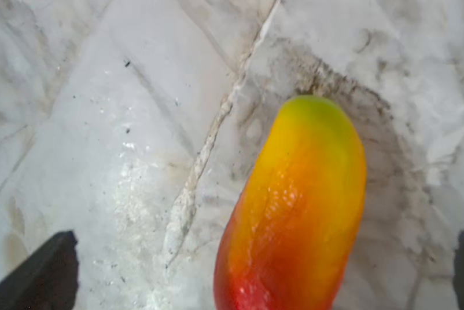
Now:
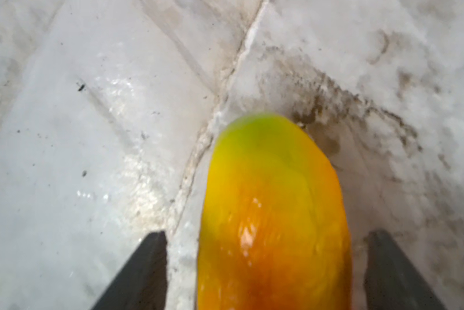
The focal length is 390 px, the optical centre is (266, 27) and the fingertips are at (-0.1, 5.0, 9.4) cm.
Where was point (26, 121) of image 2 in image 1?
[80, 89]
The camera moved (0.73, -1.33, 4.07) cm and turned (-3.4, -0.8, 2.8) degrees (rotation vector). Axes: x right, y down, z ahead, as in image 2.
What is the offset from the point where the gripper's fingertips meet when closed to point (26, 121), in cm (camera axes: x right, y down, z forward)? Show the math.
In image 1: (80, 89)
Lens distortion: small
Without the rotation = (80, 89) rotated by (3.4, 0.8, -2.8) degrees = (91, 74)
Shift in x = 91 − 26 = 65 px
Pixels from centre = 91 − 266 = -175 px
Depth = (focal length × move right − pixels from centre × move ahead) / shift = (390 × 0.73 − (-175) × 4.07) / 65 = (284.7 − (-712.25)) / 65 = 996.95 / 65 = 15.3 cm
Right of the camera ≈ -9.5 cm
Down from the camera ≈ 3.5 cm
Offset = (right, down, depth) − fingertips = (-9.5, 3.5, 15.3) − (-0.1, 5.0, 9.4) = (-9.4, -1.5, 5.9) cm
Would the fingertips close on that exact spot? no
